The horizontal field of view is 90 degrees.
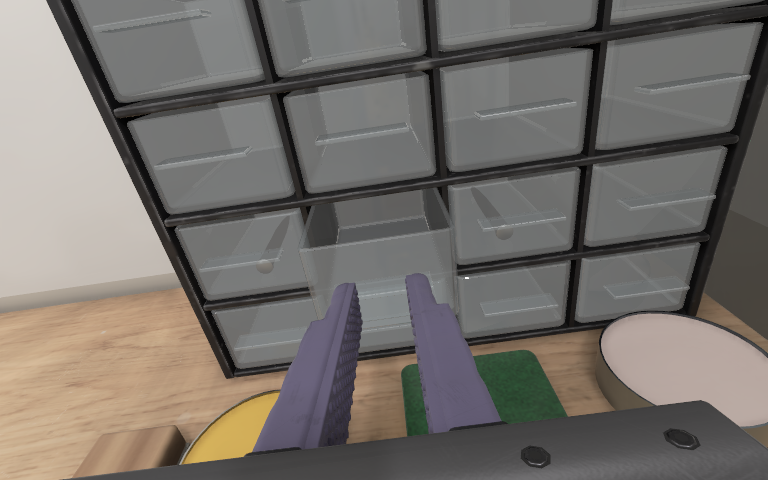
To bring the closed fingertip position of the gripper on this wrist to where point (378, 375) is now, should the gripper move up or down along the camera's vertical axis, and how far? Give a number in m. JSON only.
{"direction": "down", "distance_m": 0.078}

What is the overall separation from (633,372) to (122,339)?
1.523ft

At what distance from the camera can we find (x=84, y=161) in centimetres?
40.5

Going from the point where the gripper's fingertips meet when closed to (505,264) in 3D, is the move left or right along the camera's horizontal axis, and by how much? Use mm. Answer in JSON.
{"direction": "right", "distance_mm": 91}

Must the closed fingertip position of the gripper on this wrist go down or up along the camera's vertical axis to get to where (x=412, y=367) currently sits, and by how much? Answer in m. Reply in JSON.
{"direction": "down", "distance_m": 0.058}

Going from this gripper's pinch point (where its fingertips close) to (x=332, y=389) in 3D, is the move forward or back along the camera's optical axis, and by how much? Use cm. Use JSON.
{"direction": "back", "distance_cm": 9.3}

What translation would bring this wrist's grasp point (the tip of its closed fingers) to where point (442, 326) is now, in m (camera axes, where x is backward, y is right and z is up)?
(0.068, 0.021, 0.001)

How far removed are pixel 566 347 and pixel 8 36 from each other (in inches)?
22.22

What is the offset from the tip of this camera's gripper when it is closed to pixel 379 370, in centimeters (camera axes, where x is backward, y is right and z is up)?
(-10.8, -0.3, -7.5)

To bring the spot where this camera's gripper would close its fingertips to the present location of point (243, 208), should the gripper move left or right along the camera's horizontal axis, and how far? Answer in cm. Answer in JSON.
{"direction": "left", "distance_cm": 9.5}

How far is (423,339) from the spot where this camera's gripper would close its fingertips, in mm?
76

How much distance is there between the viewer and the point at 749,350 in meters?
0.252

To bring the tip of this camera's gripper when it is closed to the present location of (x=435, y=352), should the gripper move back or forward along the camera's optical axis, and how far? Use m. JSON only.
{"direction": "back", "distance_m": 0.086}

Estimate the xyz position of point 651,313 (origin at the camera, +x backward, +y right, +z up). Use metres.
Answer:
(-0.293, 0.206, -0.057)

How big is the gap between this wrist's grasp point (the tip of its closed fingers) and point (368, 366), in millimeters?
136

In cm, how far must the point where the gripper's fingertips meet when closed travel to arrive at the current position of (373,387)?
12.6

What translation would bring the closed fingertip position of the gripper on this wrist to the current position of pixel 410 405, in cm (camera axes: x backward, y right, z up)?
(-3.7, 1.7, -7.3)

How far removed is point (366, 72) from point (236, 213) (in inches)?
4.92

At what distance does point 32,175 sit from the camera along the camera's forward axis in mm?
410

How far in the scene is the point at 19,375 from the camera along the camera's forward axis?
1.223 ft
